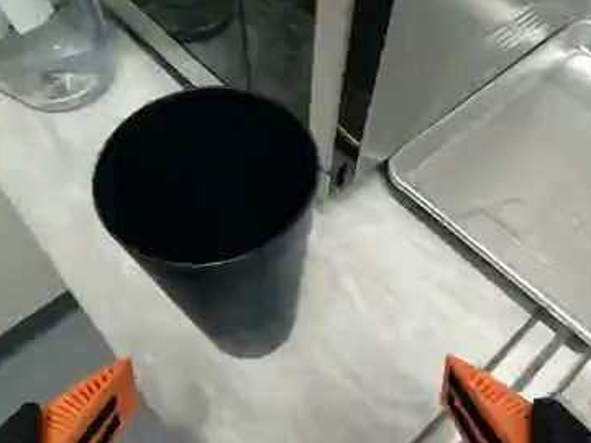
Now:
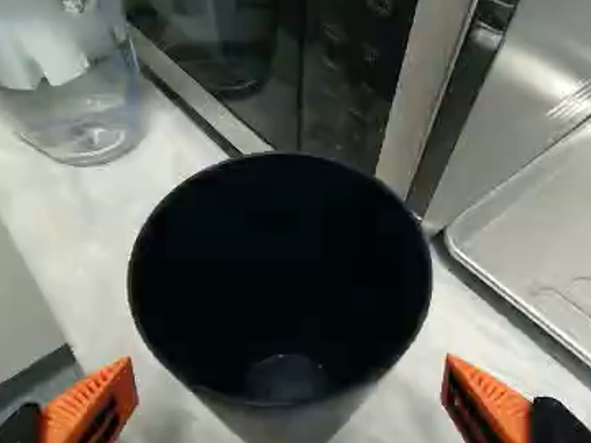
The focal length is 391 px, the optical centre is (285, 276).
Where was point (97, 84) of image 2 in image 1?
[62, 30]
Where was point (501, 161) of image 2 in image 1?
[436, 94]
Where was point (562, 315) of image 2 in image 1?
[489, 234]
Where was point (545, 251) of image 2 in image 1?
[482, 179]
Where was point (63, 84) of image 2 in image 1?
[29, 31]
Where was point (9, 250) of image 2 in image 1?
out of view
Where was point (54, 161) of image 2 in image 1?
[30, 108]
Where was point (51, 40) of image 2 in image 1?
out of view
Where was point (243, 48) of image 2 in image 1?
out of view
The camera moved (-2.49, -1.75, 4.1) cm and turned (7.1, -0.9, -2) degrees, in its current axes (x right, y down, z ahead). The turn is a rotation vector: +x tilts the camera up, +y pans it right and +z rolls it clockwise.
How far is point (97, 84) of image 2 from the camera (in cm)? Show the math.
Match in image 1: (62, 30)
Lens distortion: small
Corrected for the turn = (62, 30) rotated by (-7.1, 0.9, 2) degrees = (92, 88)
Shift in x = 92 - 97 = -5 px, too small to triangulate
Depth by eye ≈ 32.7 cm
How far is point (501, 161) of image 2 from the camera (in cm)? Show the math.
Match in image 1: (436, 94)
Lens distortion: small
Corrected for the turn = (436, 94) rotated by (-7.1, 0.9, 2) degrees = (441, 154)
Shift in x = 441 - 501 = -60 px
Pixels from centre = 441 - 285 = 156 px
Depth = (focal length × move right - pixels from centre × move ahead) / shift = (391 × (-2.49) - 156 × 4.1) / (-60) = (-973.59 - 639.6) / (-60) = -1613.19 / (-60) = 26.9 cm
